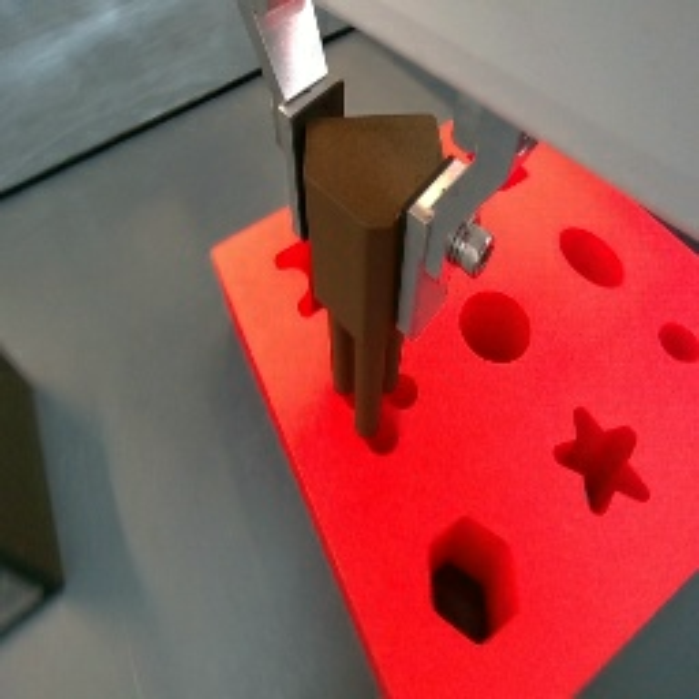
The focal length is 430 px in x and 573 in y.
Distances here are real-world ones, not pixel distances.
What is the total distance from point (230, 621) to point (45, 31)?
0.407m

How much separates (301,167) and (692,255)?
222mm

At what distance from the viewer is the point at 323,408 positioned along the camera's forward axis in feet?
0.655

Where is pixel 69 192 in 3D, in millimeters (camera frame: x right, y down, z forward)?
(-236, -102, 366)

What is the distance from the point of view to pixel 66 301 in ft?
1.013

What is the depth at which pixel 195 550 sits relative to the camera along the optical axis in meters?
0.223

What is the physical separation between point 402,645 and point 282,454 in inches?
4.43

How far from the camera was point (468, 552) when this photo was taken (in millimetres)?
191

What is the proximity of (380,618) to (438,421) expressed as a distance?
6.8cm

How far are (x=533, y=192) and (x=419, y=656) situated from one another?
0.682ft

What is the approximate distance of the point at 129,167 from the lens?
0.377 metres

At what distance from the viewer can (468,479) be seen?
0.180m

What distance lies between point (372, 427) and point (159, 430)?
0.471ft

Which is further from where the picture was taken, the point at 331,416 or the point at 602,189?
the point at 602,189

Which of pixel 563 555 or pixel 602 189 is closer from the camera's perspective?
pixel 563 555

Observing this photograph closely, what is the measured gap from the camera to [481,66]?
0.074 metres

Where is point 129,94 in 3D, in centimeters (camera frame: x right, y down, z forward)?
(-19.7, -17.8, 39.3)

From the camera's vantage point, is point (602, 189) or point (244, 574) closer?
point (244, 574)

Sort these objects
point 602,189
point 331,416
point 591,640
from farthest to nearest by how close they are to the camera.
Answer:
point 602,189 > point 331,416 > point 591,640

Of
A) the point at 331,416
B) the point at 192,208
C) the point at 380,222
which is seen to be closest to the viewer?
the point at 380,222

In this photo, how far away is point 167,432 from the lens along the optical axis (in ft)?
0.837

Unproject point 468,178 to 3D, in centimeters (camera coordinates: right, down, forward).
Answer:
(3.1, -3.1, 10.4)

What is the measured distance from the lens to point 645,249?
0.232 m
